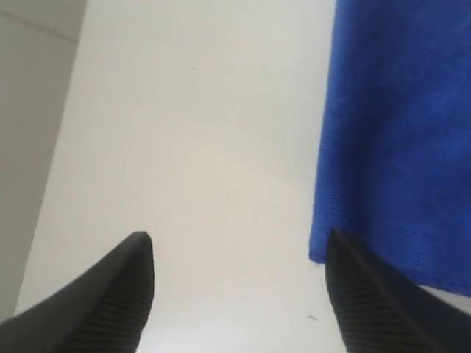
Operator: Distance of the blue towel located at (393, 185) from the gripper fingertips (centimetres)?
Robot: Looks like 9.2cm.
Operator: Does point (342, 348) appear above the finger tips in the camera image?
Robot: No.
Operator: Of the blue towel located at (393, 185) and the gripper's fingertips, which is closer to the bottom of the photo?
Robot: The gripper's fingertips are nearer the bottom of the photo than the blue towel located at (393, 185).
